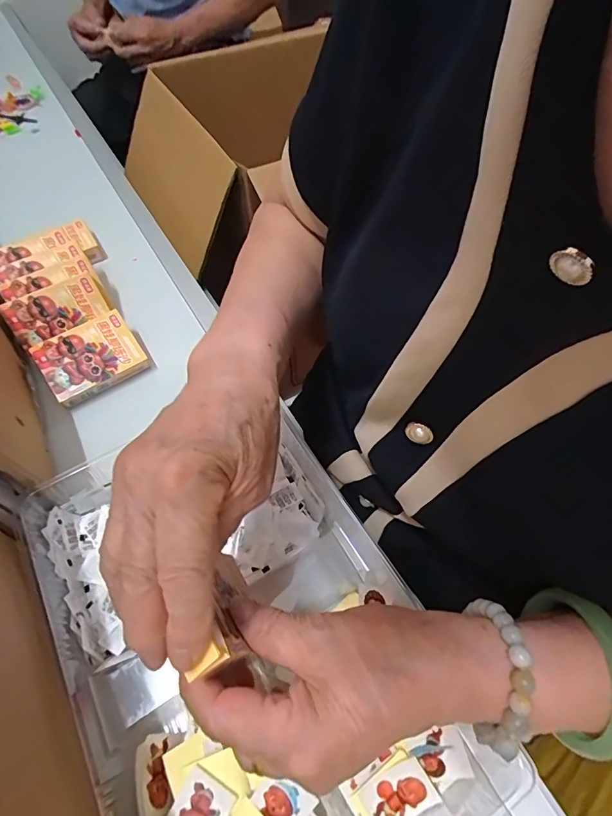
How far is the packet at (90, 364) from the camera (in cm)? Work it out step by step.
Opposite edges: (45, 381), (134, 335)
Physical size ~ 10.0 cm
Apparent size = sqrt((134 - 45)**2 + (381 - 335)**2) = 100 px
Focal length ~ 420 px
Depth = focal length * physical size / apparent size = 420 * 10.0 / 100 = 42.0 cm
